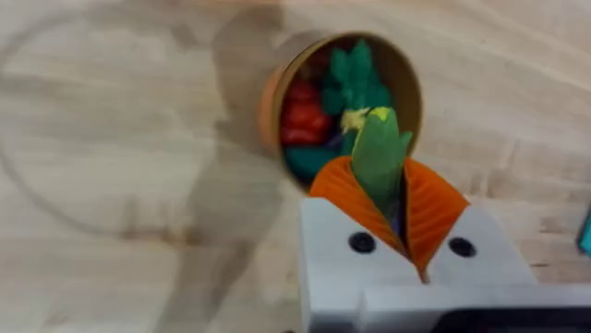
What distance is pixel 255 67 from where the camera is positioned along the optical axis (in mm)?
337

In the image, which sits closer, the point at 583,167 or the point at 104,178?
the point at 104,178

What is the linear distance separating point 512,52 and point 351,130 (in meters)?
0.317

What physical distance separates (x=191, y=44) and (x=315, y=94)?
0.126 m

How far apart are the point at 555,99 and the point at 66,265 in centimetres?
65.9

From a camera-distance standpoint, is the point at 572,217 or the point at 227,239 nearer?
the point at 227,239

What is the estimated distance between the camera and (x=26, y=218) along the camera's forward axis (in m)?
0.300

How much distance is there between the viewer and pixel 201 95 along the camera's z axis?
0.327 m

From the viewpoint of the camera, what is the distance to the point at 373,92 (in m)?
0.291

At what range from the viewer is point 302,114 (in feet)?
0.934

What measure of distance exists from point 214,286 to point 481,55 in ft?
1.424

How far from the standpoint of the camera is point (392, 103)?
1.054 feet

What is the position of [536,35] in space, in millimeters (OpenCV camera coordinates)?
(328, -181, 453)

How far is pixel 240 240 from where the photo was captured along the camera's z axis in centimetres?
37.7

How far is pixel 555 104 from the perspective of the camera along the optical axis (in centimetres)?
50.0

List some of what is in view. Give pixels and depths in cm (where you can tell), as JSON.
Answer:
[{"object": "bucket", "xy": [405, 88], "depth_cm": 30.3}, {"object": "red toy", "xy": [303, 117], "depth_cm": 28.5}, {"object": "green oblong vegetable", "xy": [379, 139]}, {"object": "leafy green toy", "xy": [355, 79], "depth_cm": 27.3}]

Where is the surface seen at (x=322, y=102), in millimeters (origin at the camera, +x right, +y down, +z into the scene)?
(26, -58, 290)

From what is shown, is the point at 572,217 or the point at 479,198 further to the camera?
the point at 572,217
